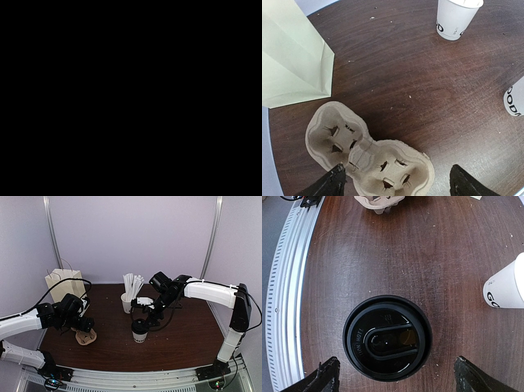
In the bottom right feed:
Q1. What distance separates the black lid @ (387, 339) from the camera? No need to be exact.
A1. About 12 centimetres.

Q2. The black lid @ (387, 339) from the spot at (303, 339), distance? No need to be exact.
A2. About 22 centimetres.

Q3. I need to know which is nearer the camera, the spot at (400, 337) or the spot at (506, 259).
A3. The spot at (400, 337).

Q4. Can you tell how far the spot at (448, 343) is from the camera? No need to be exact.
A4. About 23 centimetres.

